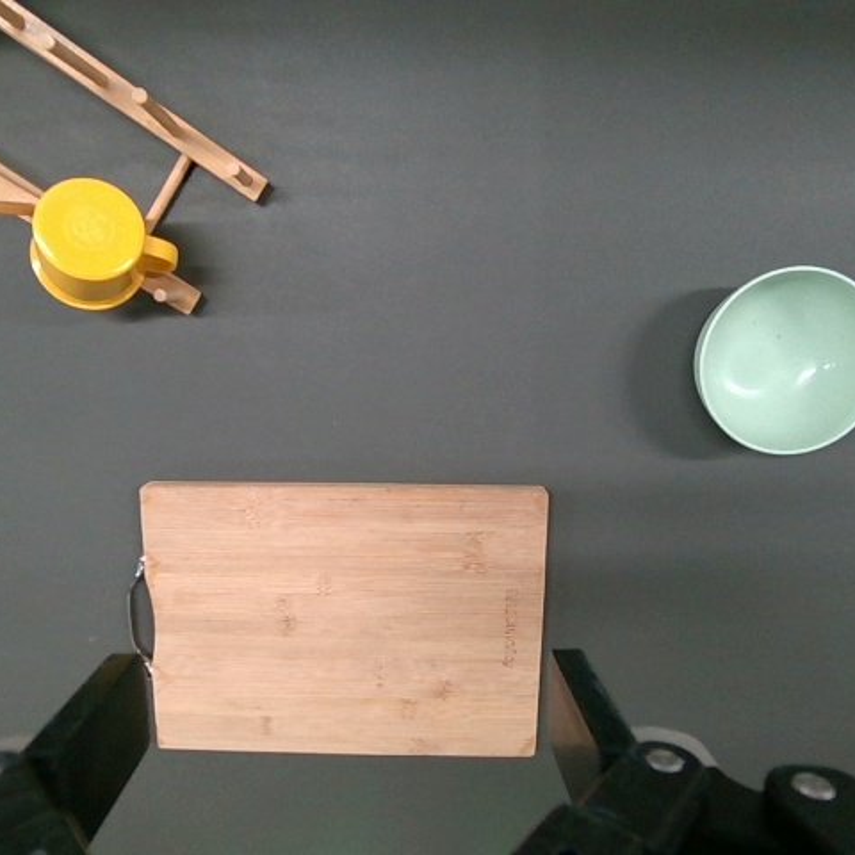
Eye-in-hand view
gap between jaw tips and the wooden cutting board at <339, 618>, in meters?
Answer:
0.422
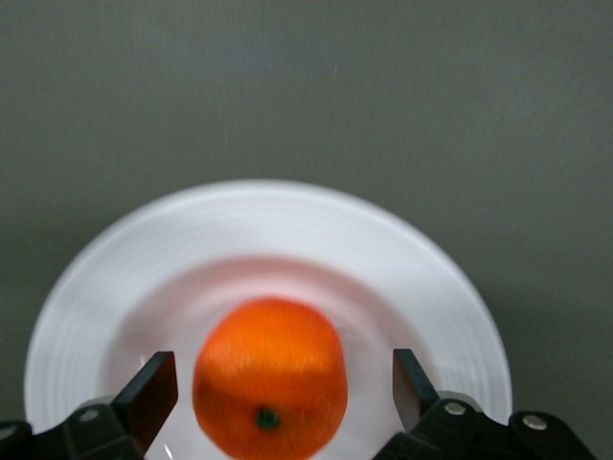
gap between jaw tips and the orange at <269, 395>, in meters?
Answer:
0.028
